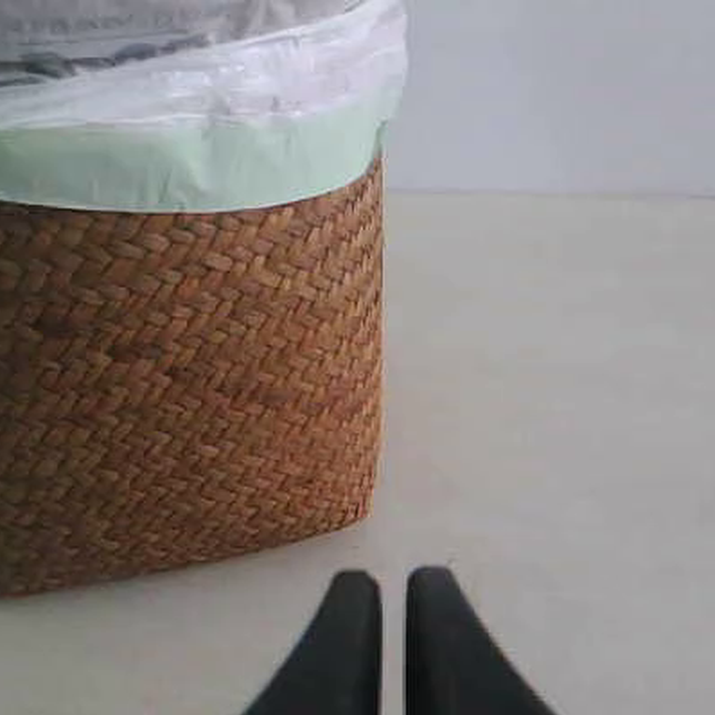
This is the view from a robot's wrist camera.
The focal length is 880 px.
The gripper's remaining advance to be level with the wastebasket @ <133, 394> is 16 centimeters.
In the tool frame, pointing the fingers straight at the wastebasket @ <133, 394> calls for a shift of 8 centimeters left and 3 centimeters down.
